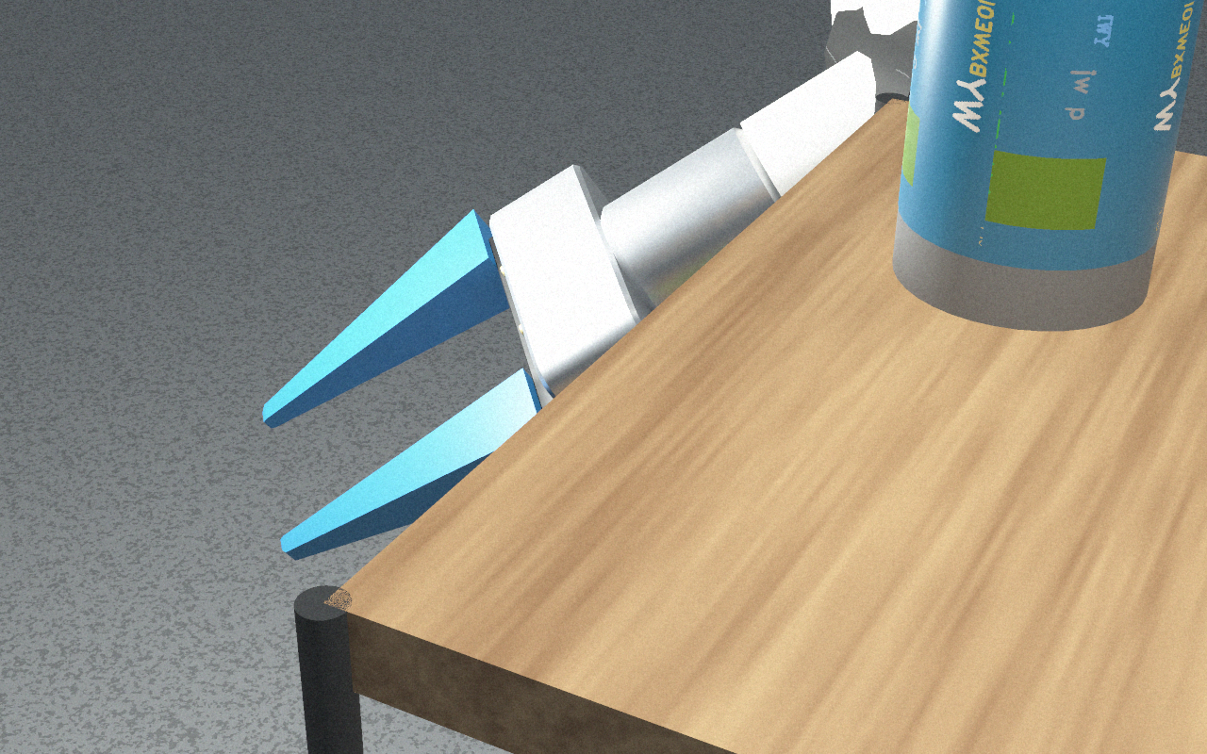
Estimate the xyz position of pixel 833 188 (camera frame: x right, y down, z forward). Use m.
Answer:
(0.060, -0.050, 0.444)

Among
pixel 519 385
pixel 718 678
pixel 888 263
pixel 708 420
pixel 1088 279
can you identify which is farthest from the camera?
pixel 519 385

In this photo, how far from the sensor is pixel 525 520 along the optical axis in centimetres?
30.8

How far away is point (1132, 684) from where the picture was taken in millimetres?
270

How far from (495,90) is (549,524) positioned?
5.265 ft

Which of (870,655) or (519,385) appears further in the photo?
(519,385)

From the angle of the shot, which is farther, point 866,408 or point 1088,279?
point 1088,279

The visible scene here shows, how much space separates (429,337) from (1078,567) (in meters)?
0.401

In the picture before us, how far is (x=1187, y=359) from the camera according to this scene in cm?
36.5

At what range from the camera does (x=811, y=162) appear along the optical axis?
585mm

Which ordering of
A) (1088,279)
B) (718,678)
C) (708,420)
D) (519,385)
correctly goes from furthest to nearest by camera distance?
(519,385) > (1088,279) > (708,420) > (718,678)

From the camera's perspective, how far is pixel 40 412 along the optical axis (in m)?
1.257

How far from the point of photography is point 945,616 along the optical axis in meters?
0.285

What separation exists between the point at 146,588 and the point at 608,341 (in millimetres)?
588

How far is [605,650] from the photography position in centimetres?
27.6

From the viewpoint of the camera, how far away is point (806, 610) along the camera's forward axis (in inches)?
11.26

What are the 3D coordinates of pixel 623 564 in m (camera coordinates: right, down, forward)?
(0.004, 0.033, 0.297)

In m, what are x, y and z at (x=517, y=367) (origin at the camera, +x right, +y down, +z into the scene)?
(-0.068, -0.008, 1.326)

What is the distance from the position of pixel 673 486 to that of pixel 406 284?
36.4cm

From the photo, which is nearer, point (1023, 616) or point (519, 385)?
point (1023, 616)

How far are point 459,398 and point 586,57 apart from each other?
2.610 ft

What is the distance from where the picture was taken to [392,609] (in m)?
0.285

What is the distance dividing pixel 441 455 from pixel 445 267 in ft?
0.298
